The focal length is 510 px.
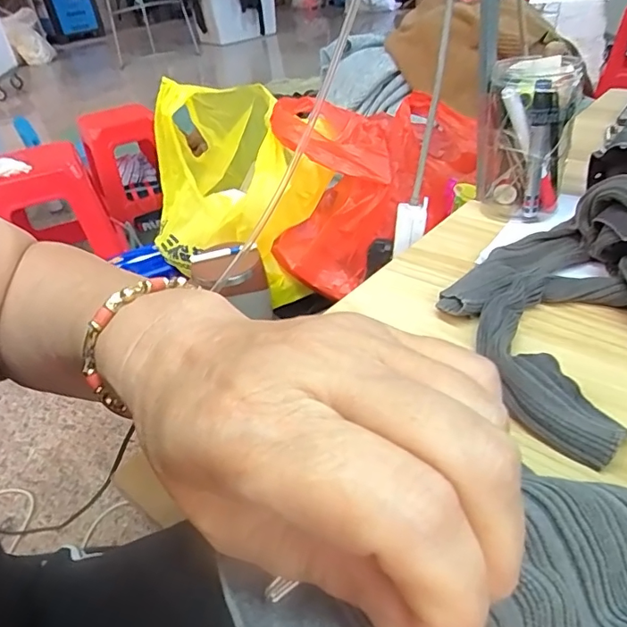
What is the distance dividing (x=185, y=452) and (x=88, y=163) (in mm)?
2170

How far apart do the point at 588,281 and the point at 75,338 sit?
38.8 centimetres

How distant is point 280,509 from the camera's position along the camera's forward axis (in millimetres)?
100

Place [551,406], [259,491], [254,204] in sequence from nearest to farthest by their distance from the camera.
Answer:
[259,491] < [551,406] < [254,204]

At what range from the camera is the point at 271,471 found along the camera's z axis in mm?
100

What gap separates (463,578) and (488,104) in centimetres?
52.3

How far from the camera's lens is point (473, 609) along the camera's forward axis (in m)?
0.092

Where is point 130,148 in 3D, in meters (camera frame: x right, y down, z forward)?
(-0.751, -0.677, 2.107)

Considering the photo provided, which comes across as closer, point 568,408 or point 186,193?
point 568,408

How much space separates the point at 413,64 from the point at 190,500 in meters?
0.927

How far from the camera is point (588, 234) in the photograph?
47.6 centimetres

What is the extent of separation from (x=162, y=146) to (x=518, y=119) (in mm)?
514

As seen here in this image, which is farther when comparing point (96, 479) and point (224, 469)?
point (96, 479)

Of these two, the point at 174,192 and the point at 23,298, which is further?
the point at 174,192

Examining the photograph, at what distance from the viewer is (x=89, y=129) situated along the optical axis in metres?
1.928

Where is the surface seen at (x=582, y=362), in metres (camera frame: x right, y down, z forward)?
(0.201, 0.036, 0.374)

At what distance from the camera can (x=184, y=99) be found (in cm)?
70.3

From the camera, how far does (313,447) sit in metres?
0.100

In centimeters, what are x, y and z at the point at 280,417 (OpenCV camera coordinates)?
(-0.7, 2.2, 10.6)

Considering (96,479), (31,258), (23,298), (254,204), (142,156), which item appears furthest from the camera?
(142,156)

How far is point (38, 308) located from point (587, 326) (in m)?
0.389

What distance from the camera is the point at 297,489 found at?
0.097 meters

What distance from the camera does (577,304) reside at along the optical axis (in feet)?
1.394
